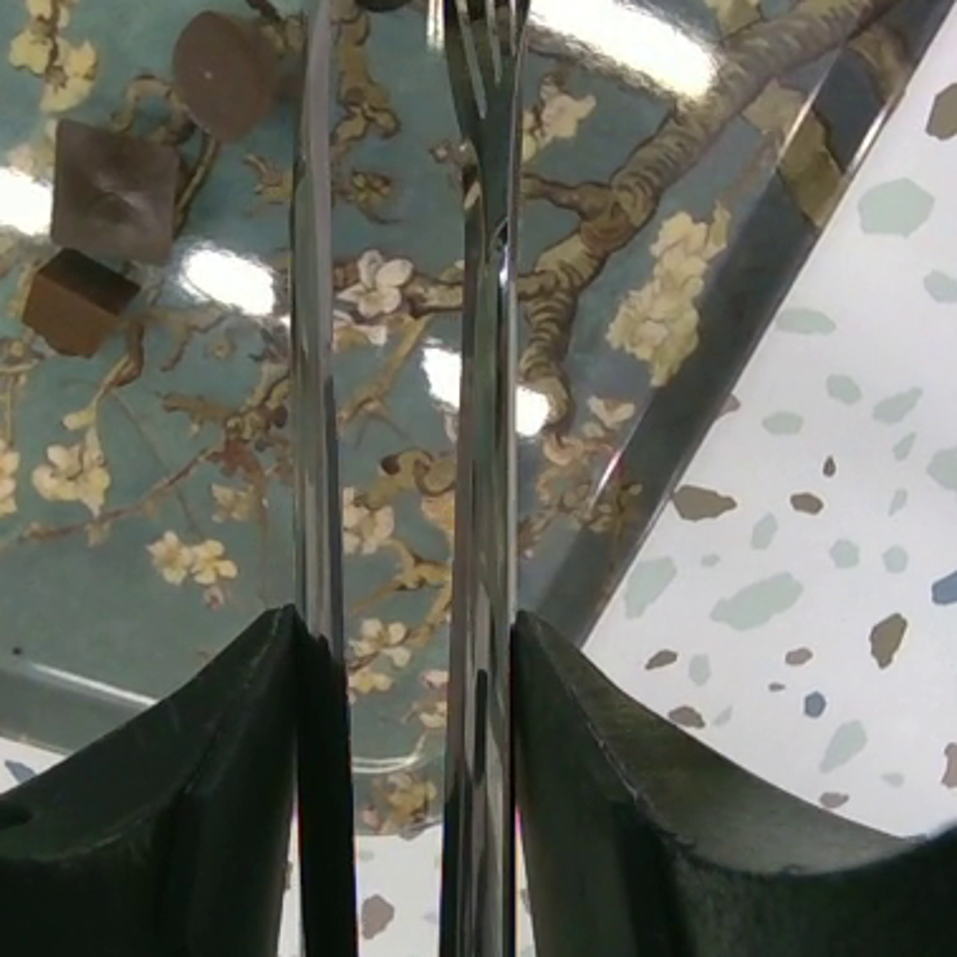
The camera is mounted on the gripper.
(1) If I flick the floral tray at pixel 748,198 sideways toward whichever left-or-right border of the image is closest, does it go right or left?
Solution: right
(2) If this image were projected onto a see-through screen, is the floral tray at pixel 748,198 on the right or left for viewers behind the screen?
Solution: left
